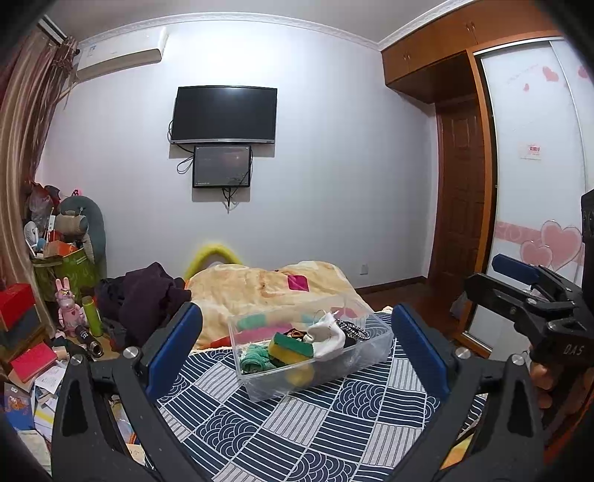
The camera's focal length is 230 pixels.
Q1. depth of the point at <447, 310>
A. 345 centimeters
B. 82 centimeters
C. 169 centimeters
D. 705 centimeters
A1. C

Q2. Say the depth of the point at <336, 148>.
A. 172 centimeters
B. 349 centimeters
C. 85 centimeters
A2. A

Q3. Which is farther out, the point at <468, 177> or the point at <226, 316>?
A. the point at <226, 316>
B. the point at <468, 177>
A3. B

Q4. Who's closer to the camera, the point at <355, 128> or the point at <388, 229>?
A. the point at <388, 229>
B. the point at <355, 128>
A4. B

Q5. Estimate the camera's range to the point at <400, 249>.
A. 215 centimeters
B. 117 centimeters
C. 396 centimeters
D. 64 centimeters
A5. A

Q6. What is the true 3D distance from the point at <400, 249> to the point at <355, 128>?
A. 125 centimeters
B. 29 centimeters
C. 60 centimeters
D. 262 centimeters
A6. A

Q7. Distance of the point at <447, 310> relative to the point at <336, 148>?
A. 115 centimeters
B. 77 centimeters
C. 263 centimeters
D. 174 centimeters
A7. D

